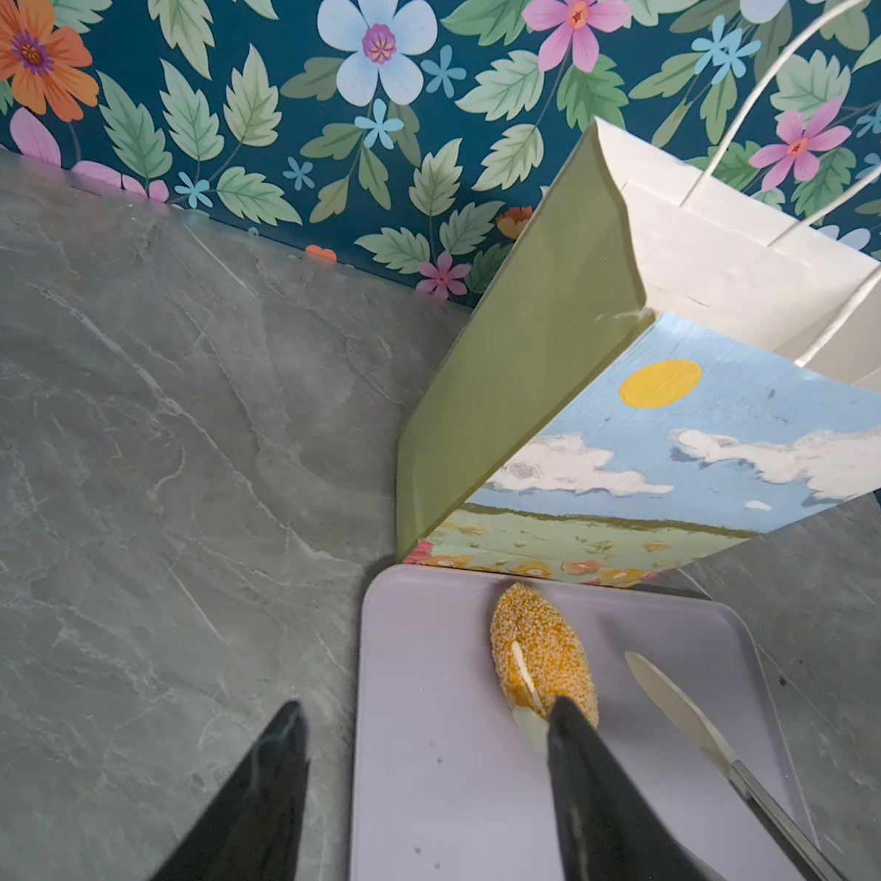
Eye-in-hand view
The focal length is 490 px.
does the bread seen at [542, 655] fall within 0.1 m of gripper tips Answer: no
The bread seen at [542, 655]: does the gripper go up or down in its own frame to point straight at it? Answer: down
